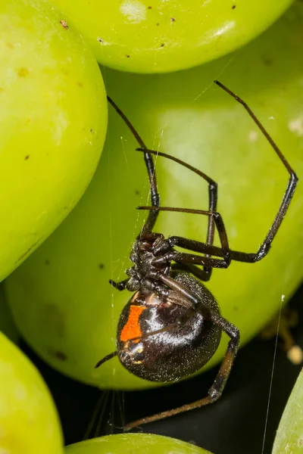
Measured point to point, the green grape at x=135, y=446 and the black widow spider at x=177, y=292 are 13 mm apart.
The longest measurement of the black widow spider at x=177, y=292 is around 28 mm.
